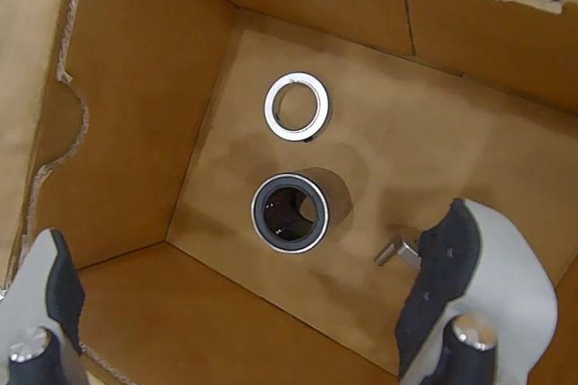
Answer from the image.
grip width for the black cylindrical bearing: 4.8 cm
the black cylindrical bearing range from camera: 27.4 cm
